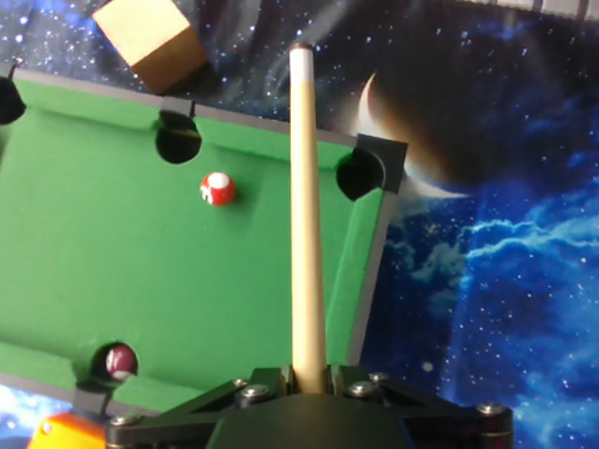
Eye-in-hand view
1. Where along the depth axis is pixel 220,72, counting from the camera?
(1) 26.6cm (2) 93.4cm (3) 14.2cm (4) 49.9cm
(4)
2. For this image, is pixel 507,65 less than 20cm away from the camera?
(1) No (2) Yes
(1)
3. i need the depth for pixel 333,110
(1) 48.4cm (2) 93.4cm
(1)
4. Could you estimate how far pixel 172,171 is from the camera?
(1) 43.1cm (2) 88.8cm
(1)
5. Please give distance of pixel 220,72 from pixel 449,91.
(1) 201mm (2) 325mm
(1)
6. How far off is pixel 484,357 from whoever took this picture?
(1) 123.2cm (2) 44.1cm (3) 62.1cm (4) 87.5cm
(2)
